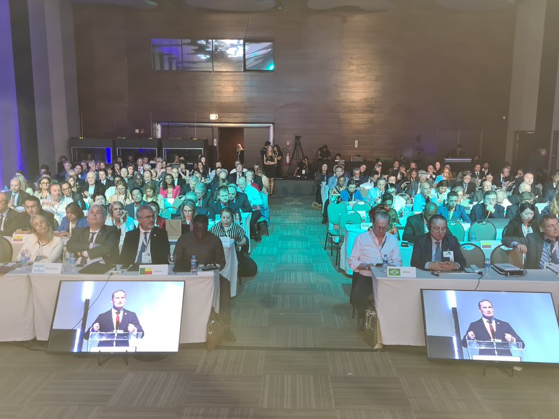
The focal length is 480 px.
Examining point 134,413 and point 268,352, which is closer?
point 134,413

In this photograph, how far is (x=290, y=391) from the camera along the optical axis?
3942 mm

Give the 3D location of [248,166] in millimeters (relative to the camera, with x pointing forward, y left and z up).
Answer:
(18385, 1186, 1631)

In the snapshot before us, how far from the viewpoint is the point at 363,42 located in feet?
56.8

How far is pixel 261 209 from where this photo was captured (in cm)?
965

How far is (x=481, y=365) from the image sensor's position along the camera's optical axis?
14.1 feet

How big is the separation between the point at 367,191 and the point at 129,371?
259 inches

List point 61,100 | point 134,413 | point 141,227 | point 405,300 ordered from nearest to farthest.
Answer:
point 134,413 → point 405,300 → point 141,227 → point 61,100

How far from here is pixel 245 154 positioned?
60.2 ft

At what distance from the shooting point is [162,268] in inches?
174

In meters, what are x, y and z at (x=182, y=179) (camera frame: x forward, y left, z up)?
(11.13, 2.21, 0.70)

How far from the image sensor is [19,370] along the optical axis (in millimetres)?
4274

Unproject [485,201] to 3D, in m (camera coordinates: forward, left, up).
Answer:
(7.80, -3.37, 0.13)

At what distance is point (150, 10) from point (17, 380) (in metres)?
15.8

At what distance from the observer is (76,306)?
436 cm

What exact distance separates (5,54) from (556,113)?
51.4ft

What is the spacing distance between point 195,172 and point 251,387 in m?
8.38

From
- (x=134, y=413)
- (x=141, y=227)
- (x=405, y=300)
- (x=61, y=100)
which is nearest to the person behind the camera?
(x=134, y=413)

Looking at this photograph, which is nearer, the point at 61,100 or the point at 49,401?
the point at 49,401

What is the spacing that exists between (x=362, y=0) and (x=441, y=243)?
43.4 feet

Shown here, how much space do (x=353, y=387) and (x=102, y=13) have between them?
1720 cm

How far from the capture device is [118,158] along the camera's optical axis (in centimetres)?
1456

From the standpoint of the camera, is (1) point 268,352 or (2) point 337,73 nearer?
(1) point 268,352
